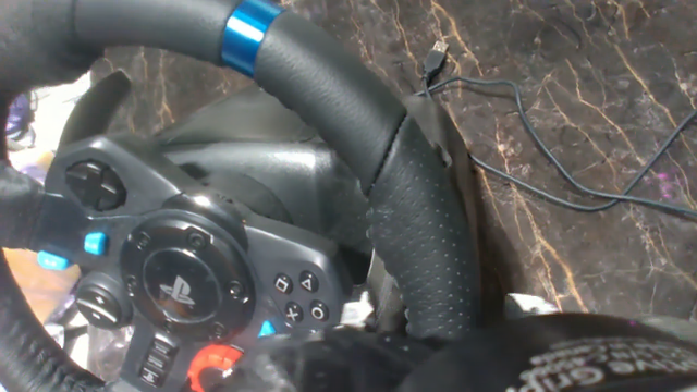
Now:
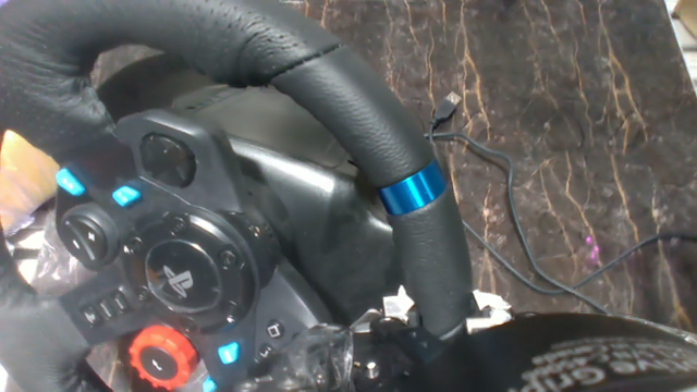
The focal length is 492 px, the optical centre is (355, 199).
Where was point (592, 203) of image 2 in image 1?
[611, 100]
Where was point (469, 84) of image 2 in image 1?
[445, 29]
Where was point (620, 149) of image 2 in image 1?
[622, 36]
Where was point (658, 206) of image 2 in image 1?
[683, 78]
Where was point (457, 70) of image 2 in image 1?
[429, 20]
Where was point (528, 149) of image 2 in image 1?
[525, 70]
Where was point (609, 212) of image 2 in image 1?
[632, 103]
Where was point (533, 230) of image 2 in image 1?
[555, 148]
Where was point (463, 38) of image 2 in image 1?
out of view
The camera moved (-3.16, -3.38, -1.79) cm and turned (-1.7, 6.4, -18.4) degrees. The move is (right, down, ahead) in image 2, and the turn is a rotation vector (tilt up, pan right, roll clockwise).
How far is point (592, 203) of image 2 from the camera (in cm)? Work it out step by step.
Same point in image 1: (611, 100)
Lens distortion: small
Corrected for the turn = (611, 100) rotated by (1.7, -6.4, 18.4) degrees = (565, 164)
Parallax in y = 164 − 203 = -39 px
Pixels from centre = 164 − 199 = -35 px
Depth = (focal length × move down − pixels from centre × move ahead) / parallax = (492 × (-3.38) − (-35) × (-1.79)) / (-39) = (-1662.96 − 62.65) / (-39) = -1725.61 / (-39) = 44.2 cm
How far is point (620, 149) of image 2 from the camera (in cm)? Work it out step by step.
Same point in image 1: (622, 36)
Lens distortion: small
Corrected for the turn = (622, 36) rotated by (1.7, -6.4, 18.4) degrees = (594, 110)
Parallax in y = 110 − 149 = -39 px
Pixels from centre = 110 − 199 = -89 px
Depth = (focal length × move down − pixels from centre × move ahead) / parallax = (492 × (-3.38) − (-89) × (-1.79)) / (-39) = (-1662.96 − 159.31) / (-39) = -1822.27 / (-39) = 46.7 cm
